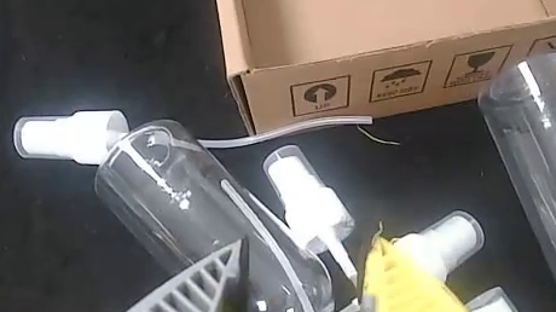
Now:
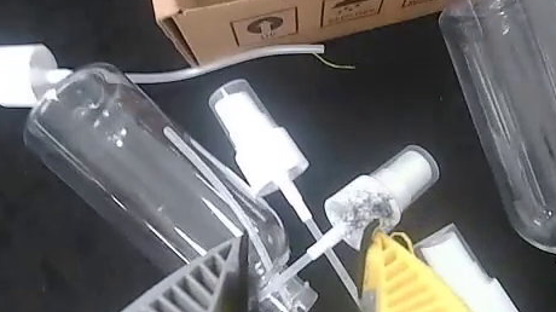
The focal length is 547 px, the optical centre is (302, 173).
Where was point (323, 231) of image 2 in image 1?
hidden
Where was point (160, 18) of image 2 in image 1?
[230, 76]
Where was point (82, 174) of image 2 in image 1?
[143, 215]
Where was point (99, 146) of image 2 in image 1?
[162, 189]
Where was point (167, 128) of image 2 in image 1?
[224, 181]
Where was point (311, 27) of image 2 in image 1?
[360, 101]
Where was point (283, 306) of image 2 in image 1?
out of view
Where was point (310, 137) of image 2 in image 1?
[356, 204]
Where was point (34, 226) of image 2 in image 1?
[86, 277]
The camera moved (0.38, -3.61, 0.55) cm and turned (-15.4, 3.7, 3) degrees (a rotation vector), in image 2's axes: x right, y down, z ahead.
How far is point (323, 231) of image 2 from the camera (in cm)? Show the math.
Match in image 1: hidden, so can't triangulate
Estimated depth ≈ 22.1 cm
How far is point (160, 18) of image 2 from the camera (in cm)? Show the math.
Match in image 1: (230, 76)
Lens distortion: small
Without the rotation = (230, 76) rotated by (15.4, -3.7, -3) degrees = (176, -84)
Shift in y = -84 − 18 = -102 px
Pixels from centre = -84 − 173 = -257 px
Depth = (focal length × move down − pixels from centre × move ahead) ÷ shift = (547 × (-3.61) − (-257) × 0.55) ÷ (-102) = (-1974.67 − (-141.35)) ÷ (-102) = -1833.32 ÷ (-102) = 18.0 cm
